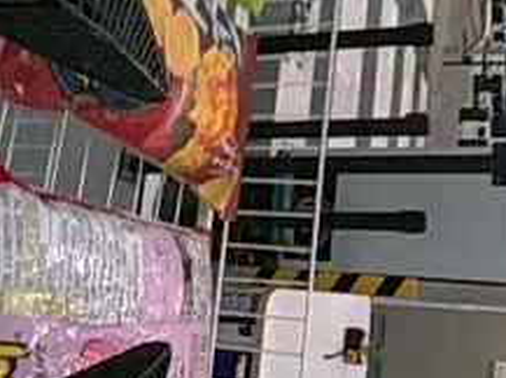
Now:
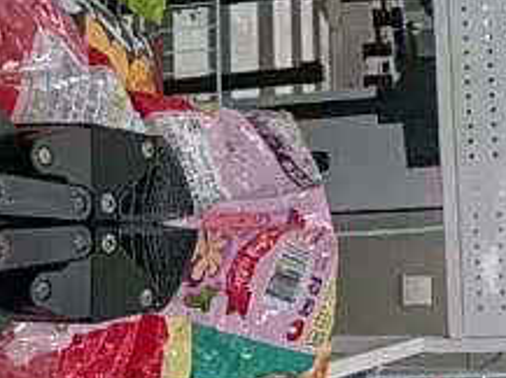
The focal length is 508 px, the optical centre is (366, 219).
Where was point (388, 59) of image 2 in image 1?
[484, 124]
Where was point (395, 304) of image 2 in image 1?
out of view
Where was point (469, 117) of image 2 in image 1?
out of view
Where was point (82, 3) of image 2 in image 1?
out of view
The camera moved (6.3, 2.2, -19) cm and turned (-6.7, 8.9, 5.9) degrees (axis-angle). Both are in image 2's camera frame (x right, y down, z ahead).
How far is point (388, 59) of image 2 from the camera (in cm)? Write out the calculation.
Same point in image 1: (484, 124)
Lens distortion: small
With the camera's turn undone = (484, 124) rotated by (6.7, -8.9, -5.9) degrees = (392, 56)
Parallax in x = 392 − 388 = 4 px, too small to triangulate
Depth by eye ≈ 896.8 cm
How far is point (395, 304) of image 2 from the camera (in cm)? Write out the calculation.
Same point in image 1: out of view, so can't triangulate
Depth by eye ≈ 215.8 cm
